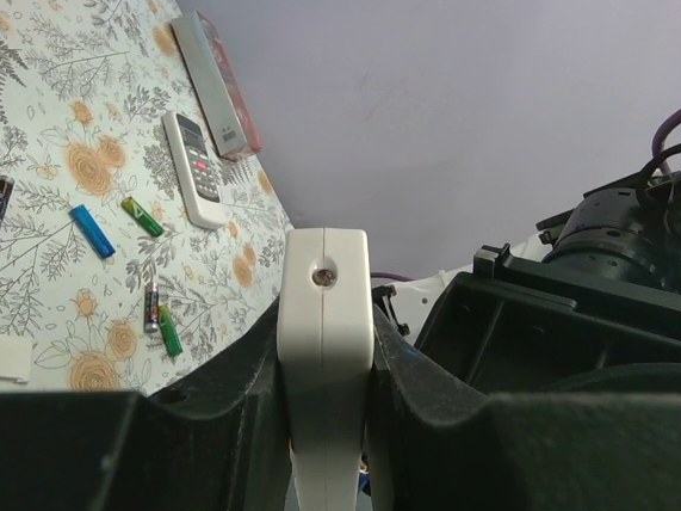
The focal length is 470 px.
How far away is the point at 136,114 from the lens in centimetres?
46.5

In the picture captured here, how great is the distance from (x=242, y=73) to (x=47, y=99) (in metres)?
0.416

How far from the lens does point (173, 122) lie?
0.501 metres

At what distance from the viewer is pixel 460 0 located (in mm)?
659

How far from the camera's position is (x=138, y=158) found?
443 mm

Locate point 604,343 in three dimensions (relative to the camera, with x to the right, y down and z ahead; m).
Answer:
(0.095, 0.031, 0.168)

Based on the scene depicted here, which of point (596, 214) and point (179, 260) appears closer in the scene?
point (596, 214)

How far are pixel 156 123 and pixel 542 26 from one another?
1.778ft

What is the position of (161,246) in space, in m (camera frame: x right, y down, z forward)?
(-0.165, -0.008, 0.427)

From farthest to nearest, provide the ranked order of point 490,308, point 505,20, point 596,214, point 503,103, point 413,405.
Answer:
point 503,103 → point 505,20 → point 596,214 → point 490,308 → point 413,405

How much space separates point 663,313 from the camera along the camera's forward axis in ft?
0.555

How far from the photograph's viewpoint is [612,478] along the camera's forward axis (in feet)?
0.100

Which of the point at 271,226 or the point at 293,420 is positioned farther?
the point at 271,226

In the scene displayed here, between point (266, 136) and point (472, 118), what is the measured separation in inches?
12.94

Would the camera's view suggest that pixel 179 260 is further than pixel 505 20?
No

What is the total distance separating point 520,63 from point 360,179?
293mm

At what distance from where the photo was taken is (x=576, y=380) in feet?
0.528

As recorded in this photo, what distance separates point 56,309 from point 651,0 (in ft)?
2.591

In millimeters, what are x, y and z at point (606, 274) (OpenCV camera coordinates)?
(114, 8, 201)

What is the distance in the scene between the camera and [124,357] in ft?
1.108

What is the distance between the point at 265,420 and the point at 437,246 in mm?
746

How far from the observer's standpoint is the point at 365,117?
0.736m

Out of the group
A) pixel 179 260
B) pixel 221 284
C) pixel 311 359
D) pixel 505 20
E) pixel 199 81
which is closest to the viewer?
pixel 311 359
